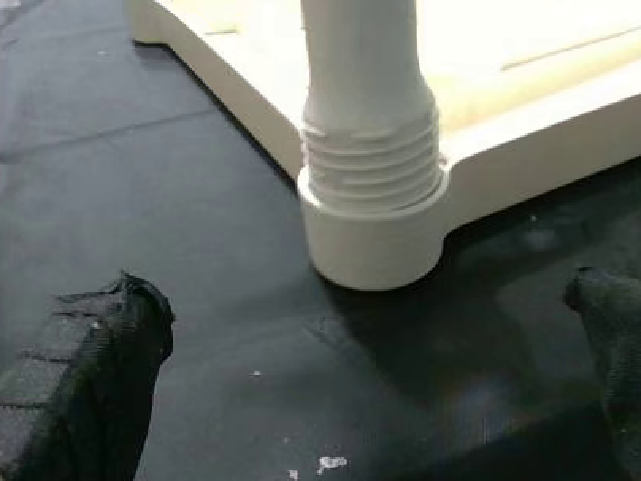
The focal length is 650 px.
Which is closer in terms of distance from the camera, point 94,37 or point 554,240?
point 554,240

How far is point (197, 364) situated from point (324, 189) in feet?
0.234

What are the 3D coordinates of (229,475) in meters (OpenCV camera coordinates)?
(-0.025, 0.065, 0.180)

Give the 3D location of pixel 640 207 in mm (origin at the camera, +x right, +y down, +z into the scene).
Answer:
(128, -13, 258)

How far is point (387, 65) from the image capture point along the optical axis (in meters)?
0.184

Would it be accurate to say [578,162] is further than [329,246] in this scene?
Yes

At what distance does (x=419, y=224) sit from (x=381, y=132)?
0.038 metres

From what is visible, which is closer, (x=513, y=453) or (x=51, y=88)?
(x=513, y=453)

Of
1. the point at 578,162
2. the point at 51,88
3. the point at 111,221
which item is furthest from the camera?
the point at 51,88

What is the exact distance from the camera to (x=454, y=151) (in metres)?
0.229

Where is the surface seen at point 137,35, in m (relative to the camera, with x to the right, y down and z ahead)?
(-0.135, -0.151, 0.480)

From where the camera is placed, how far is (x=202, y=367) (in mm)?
214

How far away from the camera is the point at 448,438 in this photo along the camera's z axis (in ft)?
0.600

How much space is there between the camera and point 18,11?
1.922 feet

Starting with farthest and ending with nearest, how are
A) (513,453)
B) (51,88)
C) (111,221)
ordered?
(51,88)
(111,221)
(513,453)

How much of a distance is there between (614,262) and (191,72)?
0.972 feet

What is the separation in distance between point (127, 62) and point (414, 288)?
311 millimetres

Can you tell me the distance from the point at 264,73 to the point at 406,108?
130mm

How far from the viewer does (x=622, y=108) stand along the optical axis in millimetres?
253

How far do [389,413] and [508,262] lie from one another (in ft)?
0.264

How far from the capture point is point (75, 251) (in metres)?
0.277

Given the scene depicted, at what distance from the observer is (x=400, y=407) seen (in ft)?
0.634

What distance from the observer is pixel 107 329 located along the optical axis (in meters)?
0.080
